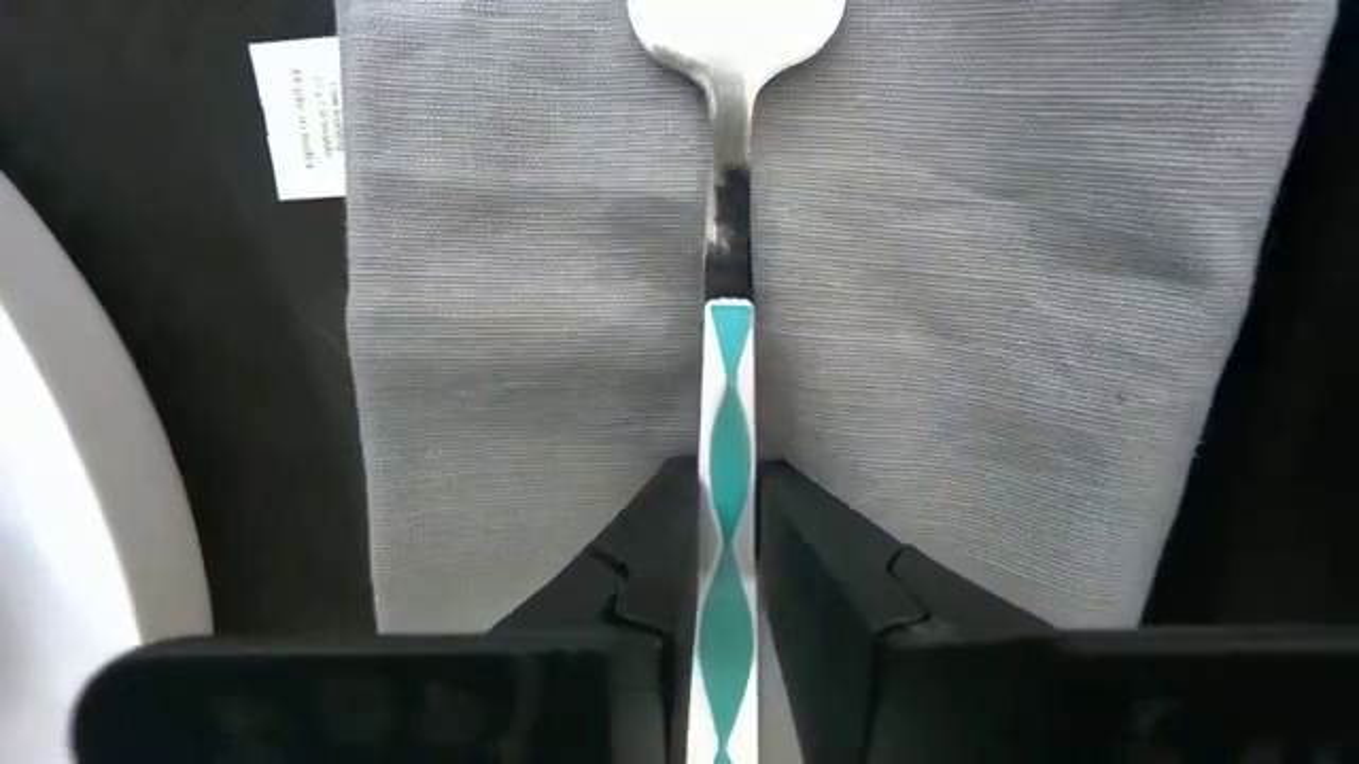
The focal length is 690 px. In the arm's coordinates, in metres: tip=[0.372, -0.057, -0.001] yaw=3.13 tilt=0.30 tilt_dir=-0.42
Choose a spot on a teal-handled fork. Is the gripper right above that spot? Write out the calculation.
Teal-handled fork: at (727, 404)
Going straight down, the gripper lands at: (744, 500)
Error right in the picture ≈ -0.001 m
Error up in the picture ≈ 0.018 m
Picture right, in the arm's axes = (cos(yaw), sin(yaw)) = (cos(3.13), sin(3.13)) = (-1.000, 0.012)
Picture up, in the arm's axes = (-sin(yaw), cos(yaw)) = (-0.012, -1.000)
Move = error right * picture right + error up * picture up = -0.001 * (-1.000, 0.012) + 0.018 * (-0.012, -1.000) = (0.001, -0.018) m
New position = tip + move = (0.372, -0.057) + (0.001, -0.018) = (0.373, -0.075) m
Distance to move = sqrt(0.001^2 + (-0.018)^2) = 0.018 m
Lined up (within 0.02 m)? 0.018 < 0.02, so yes
